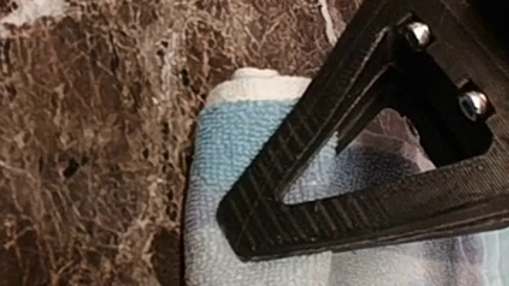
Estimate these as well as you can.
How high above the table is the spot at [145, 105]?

0.0 cm.

